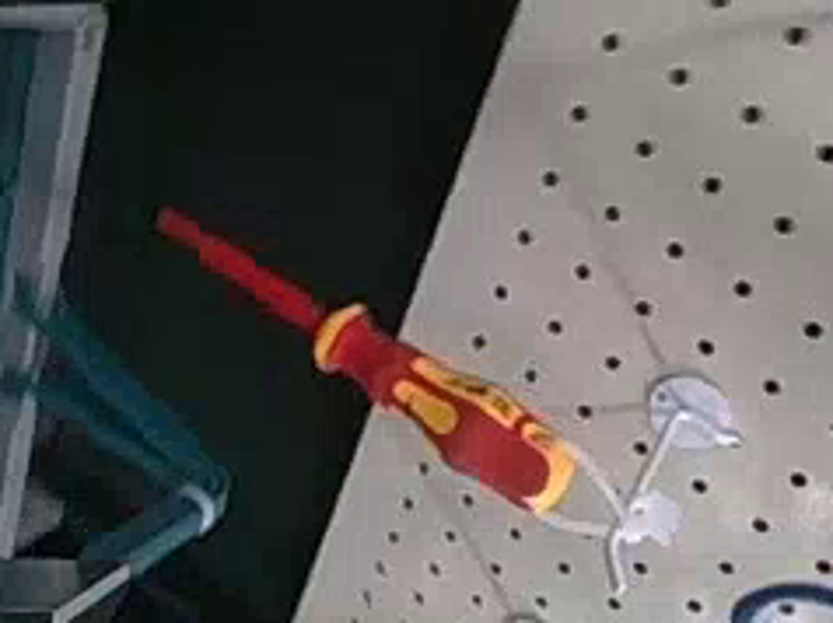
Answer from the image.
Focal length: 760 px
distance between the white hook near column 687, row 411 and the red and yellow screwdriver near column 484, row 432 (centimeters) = 10.1
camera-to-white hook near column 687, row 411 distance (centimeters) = 30.6
